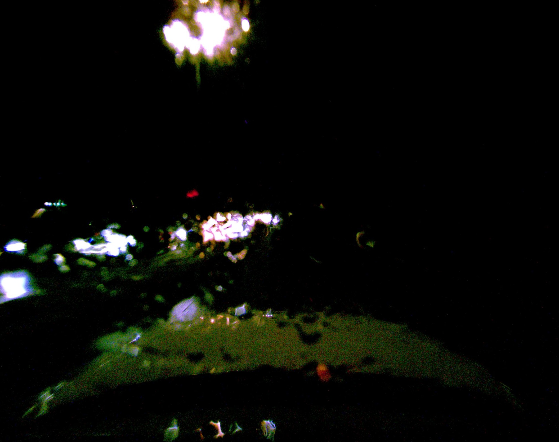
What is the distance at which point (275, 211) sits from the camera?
67.3 metres

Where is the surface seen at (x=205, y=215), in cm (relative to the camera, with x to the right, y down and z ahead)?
(-303, -21, 1032)

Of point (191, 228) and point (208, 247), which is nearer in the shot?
point (208, 247)

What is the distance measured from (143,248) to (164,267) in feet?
12.4

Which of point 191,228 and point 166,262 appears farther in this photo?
point 191,228

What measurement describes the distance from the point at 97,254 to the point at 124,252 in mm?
820

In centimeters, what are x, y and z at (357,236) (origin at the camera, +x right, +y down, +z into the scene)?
(506, 99, 1684)

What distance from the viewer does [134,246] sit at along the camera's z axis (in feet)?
31.6

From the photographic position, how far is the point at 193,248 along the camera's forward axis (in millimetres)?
12544

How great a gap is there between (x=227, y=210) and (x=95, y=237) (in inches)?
186

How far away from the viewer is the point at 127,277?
239 inches

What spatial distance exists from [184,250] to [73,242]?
13.4ft

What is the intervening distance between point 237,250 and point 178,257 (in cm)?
305

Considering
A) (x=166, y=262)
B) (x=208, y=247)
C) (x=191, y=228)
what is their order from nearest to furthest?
(x=166, y=262), (x=208, y=247), (x=191, y=228)

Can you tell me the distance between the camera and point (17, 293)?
5.57 m

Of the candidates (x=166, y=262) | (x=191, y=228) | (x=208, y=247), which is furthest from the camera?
(x=191, y=228)

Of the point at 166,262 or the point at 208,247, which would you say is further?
the point at 208,247

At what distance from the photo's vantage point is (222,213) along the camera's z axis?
1048 cm

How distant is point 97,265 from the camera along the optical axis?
8892 millimetres

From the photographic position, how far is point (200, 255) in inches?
393

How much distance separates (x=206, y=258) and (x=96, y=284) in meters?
3.74

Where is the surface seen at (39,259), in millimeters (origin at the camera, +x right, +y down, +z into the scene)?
(-9057, 1411, 9573)

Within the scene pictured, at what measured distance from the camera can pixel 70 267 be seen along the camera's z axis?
861cm
